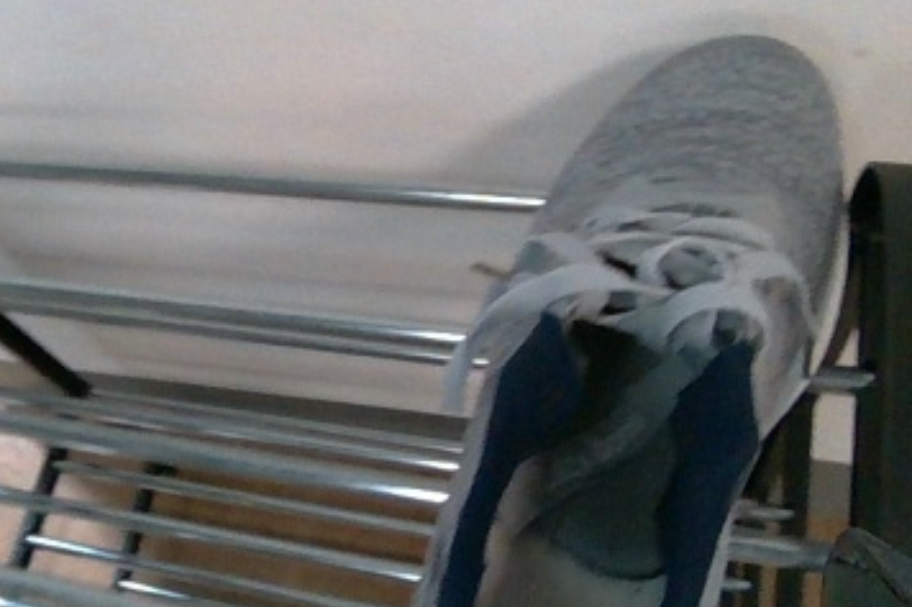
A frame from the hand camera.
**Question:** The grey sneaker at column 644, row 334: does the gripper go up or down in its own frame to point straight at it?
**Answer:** You'd move down.

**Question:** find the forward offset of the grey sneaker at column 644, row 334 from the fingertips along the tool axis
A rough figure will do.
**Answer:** Still 6 inches.

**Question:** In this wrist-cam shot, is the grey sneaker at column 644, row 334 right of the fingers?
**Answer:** yes

